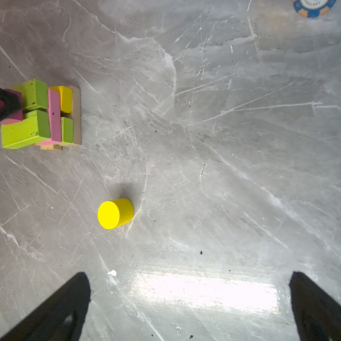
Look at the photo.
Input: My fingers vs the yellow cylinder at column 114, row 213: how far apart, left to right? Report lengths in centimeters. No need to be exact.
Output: 8 left
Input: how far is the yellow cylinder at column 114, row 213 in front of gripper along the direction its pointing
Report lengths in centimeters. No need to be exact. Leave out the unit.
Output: 12
